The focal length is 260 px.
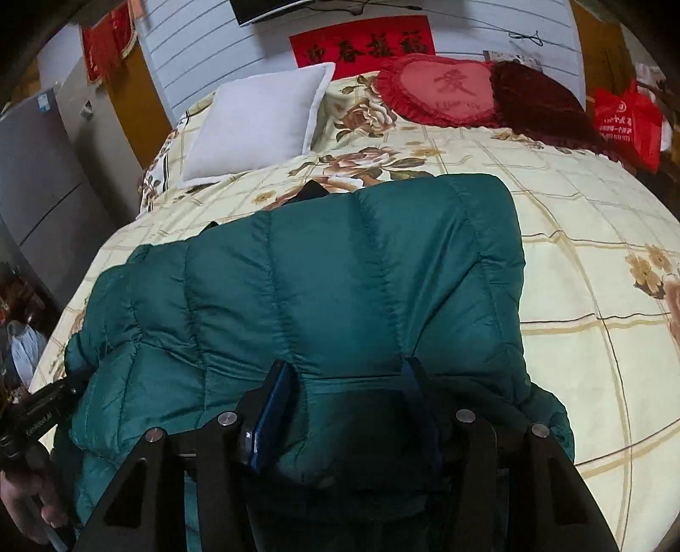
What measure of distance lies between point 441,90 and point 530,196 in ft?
2.009

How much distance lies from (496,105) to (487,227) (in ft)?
2.552

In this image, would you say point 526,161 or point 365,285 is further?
point 526,161

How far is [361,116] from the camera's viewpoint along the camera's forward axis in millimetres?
647

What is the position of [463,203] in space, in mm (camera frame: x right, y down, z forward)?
(64, -52, 122)

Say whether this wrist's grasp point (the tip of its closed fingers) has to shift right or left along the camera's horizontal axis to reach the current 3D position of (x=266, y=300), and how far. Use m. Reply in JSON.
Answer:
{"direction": "left", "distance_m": 0.040}

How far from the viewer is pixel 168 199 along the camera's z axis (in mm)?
640

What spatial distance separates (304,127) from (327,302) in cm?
59.7

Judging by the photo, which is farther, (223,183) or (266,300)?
(223,183)

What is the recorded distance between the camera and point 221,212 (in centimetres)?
40.0

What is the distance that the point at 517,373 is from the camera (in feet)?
0.323

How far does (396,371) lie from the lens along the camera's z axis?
118 millimetres

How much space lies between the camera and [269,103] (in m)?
0.509

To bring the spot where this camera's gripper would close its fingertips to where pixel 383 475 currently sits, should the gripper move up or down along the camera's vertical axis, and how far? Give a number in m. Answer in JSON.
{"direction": "down", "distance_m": 0.030}

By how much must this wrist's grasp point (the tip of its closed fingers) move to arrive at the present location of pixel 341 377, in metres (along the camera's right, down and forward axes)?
(-0.002, 0.000, -0.007)

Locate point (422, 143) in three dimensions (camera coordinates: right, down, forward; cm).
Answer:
(14.9, -29.4, 40.9)

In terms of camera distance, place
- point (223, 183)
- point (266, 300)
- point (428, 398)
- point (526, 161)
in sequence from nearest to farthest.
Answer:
point (428, 398) → point (266, 300) → point (526, 161) → point (223, 183)

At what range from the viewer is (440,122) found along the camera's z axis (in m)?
0.608

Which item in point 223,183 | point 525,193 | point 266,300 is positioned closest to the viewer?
point 266,300

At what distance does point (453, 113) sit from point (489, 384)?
31.55 inches

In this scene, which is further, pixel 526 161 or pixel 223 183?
pixel 223 183

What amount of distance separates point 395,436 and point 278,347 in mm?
70

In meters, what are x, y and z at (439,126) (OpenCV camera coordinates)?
(0.281, -0.509, 0.603)

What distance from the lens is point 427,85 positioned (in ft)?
1.858

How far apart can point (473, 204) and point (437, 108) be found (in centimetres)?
73.1

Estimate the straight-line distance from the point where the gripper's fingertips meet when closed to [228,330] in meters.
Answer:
0.067

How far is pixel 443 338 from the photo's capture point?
114 millimetres
